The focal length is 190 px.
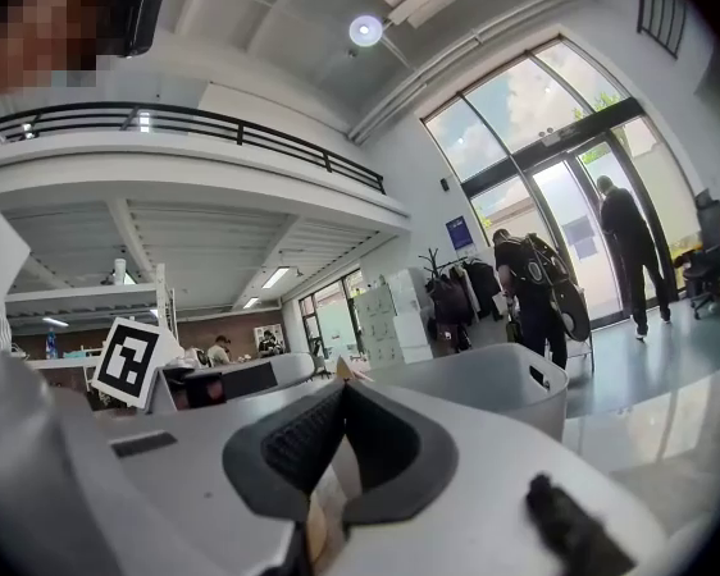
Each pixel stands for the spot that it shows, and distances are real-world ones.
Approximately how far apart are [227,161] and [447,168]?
123.08 inches

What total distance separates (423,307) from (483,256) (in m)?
1.141

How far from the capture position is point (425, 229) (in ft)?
10.276

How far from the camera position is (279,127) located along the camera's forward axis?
2.405 meters

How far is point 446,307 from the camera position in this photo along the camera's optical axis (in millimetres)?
2202

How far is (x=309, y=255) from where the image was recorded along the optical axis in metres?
3.921

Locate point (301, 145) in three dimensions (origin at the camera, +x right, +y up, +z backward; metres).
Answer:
(-0.846, 2.146, -2.415)

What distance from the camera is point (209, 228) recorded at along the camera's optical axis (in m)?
2.037

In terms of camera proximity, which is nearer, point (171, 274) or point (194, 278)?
point (171, 274)

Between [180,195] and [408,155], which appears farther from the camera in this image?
[408,155]

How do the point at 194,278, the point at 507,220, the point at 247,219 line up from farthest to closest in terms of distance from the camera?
the point at 194,278 → the point at 507,220 → the point at 247,219

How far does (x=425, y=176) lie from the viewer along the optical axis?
303.3 centimetres

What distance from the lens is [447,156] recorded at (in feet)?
9.578

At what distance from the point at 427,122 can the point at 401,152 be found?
88.9 centimetres

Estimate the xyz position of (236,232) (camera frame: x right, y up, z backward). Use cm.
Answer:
(-172.2, 78.1, -233.9)

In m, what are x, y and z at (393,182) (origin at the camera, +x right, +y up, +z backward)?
(0.685, 2.064, -3.489)

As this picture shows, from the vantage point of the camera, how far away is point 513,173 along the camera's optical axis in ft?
7.358

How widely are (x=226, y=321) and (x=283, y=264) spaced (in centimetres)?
260.1

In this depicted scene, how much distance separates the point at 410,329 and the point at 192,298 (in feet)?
17.612

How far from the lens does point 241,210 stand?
78.08 inches

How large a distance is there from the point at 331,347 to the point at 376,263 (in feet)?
8.140

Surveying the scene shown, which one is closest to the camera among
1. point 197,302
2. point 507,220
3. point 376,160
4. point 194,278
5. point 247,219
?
point 247,219

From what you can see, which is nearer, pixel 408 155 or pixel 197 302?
pixel 408 155
